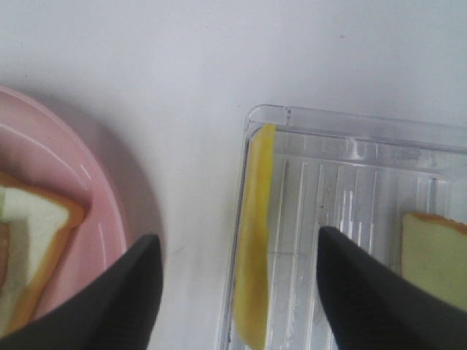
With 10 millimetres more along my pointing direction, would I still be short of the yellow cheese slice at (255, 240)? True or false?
True.
